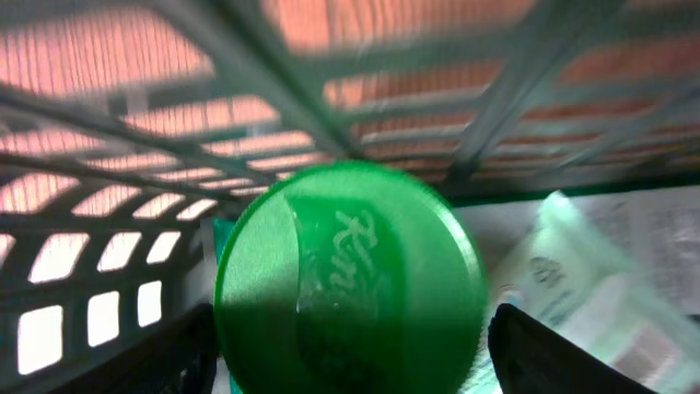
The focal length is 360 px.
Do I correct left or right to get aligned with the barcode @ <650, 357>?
I'm going with right.

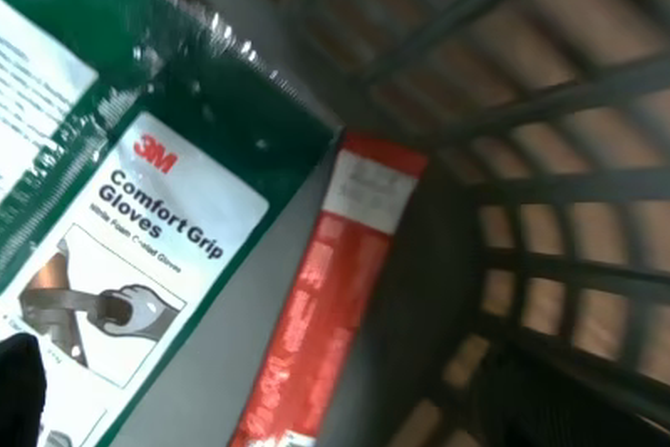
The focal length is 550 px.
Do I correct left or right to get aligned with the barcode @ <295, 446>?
I'm going with right.

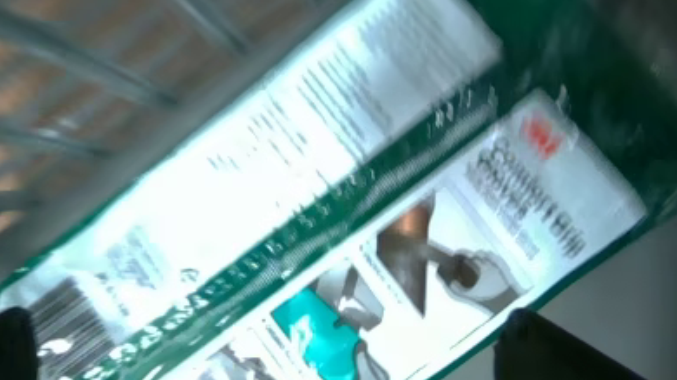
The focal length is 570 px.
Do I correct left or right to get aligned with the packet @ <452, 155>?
I'm going with right.

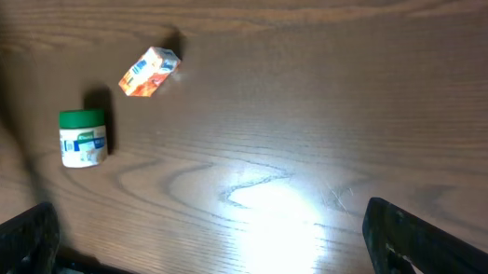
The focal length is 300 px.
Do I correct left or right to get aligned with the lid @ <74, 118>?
I'm going with left.

